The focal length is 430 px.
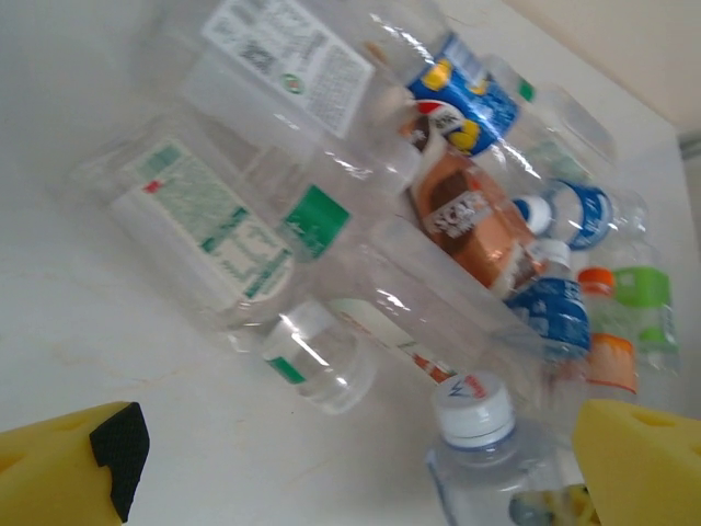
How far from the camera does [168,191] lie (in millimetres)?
167

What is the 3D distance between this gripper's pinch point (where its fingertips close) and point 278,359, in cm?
11.7

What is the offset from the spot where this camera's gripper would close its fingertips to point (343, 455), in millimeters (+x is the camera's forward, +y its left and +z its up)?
(157, 6, -78)

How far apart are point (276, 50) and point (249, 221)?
10.0 cm

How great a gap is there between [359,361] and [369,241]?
0.06 m

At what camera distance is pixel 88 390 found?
7.47 inches

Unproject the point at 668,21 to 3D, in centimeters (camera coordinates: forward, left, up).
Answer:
(49.2, -36.6, 27.7)

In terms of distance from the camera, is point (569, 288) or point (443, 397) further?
point (569, 288)

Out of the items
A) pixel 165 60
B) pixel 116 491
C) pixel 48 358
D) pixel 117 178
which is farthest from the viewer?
pixel 165 60

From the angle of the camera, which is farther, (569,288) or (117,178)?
(569,288)

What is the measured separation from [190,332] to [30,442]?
148 mm

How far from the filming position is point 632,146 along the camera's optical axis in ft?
1.89

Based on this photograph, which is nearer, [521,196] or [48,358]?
[48,358]

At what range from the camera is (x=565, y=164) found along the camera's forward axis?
0.39 m

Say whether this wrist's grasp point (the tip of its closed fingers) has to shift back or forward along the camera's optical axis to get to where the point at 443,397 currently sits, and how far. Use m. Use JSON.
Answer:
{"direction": "forward", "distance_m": 0.104}

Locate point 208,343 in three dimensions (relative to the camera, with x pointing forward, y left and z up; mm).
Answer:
(223, 74, -42)

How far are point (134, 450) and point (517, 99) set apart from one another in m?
0.36

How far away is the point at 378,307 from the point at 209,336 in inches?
3.50

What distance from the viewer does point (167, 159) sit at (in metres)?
0.17

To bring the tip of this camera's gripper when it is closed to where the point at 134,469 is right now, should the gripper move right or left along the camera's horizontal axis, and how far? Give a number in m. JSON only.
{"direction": "left", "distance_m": 0.048}

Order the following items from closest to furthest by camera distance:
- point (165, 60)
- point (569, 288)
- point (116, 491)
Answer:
point (116, 491)
point (165, 60)
point (569, 288)

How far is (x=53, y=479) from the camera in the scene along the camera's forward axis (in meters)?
0.07

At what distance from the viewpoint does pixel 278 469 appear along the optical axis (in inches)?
9.00

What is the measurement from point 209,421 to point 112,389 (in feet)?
0.16

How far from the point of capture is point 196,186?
17.4cm

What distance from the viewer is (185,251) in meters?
0.17

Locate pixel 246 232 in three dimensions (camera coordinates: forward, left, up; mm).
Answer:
(183, 44, 13)
